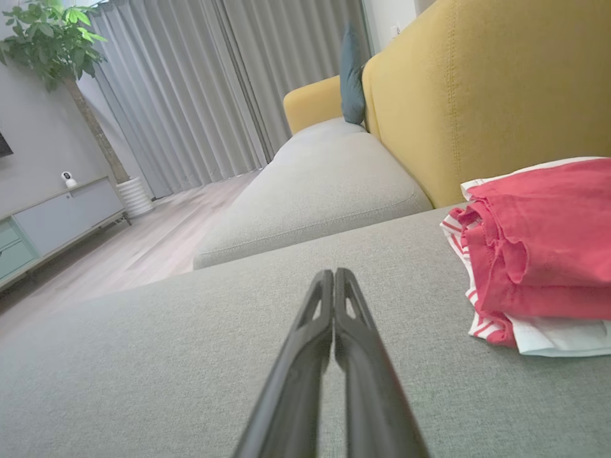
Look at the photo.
the spot at [305, 111] vs the spot at [112, 35] nearer	The spot at [305, 111]
the spot at [481, 231] vs the spot at [190, 132] nearer	The spot at [481, 231]
the spot at [283, 297] vs the spot at [380, 293] nearer	The spot at [380, 293]
depth at the spot at [439, 423]	168 millimeters
d(the spot at [481, 231], the spot at [305, 111])	2797 millimeters
Distance (the spot at [380, 293], the spot at [283, 297])	107 millimeters
